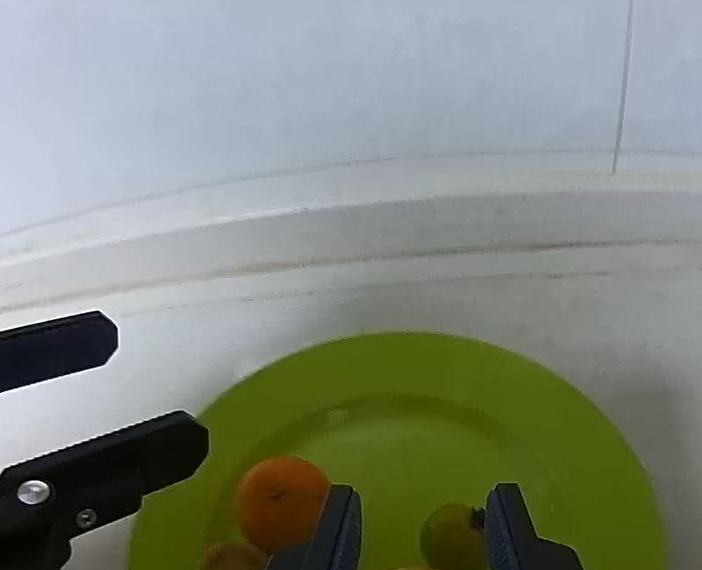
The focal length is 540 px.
Q1. how about the spot at pixel (256, 236), is it farther than 0.15 m from the camera
A1. Yep.

Q2. Give me the range from the camera to the spot at pixel (53, 396). [metres] No need to be exact.
A2. 0.31

Q3. Out of the spot at pixel (612, 136) and the spot at pixel (598, 507), which one is the farther away?
A3. spot at pixel (612, 136)

Q4. Between the spot at pixel (445, 527) and the spot at pixel (188, 43), which is further from where the shot was taken?
A4. spot at pixel (188, 43)

Q5. What's the distance between the spot at pixel (188, 43) and the spot at pixel (440, 559) in metres? No need to be exact.
A5. 0.30

Q6. The spot at pixel (53, 396) and the spot at pixel (445, 527): distance in metres? No need to be exact.
A6. 0.27

Q7. How far apart, point to point, are the spot at pixel (256, 236) and the spot at pixel (612, 136) in metres? No need to be exact.
A7. 0.24

Q8. Tell me the distance between the camera and the spot at pixel (440, 559). [metres] No need to be exact.
A8. 0.18

